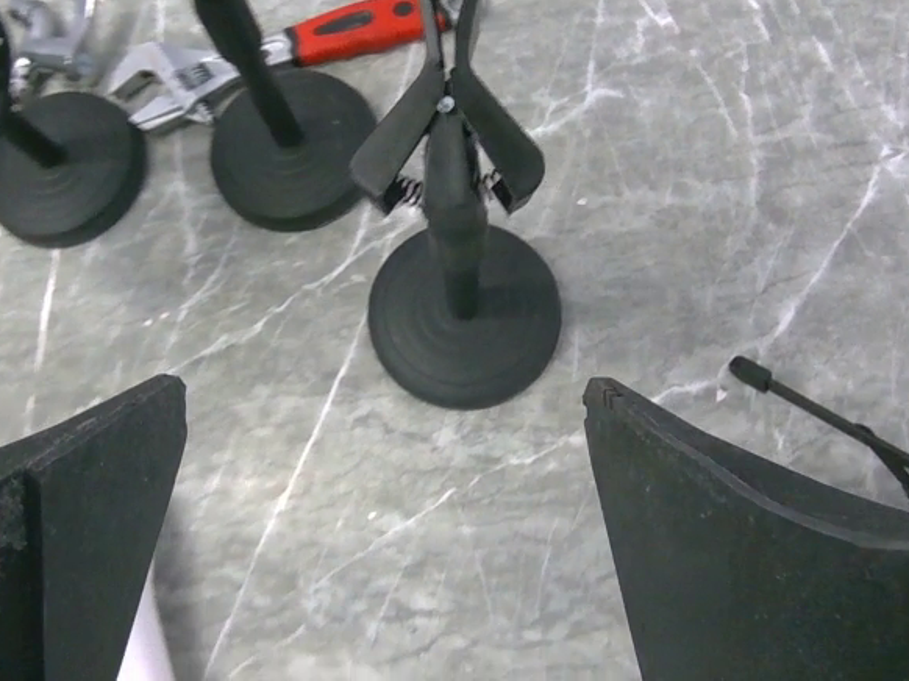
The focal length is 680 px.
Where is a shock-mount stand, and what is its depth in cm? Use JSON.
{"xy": [466, 294], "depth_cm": 33.3}
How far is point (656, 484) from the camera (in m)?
0.104
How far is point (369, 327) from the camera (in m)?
0.392
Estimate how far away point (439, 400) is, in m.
0.372
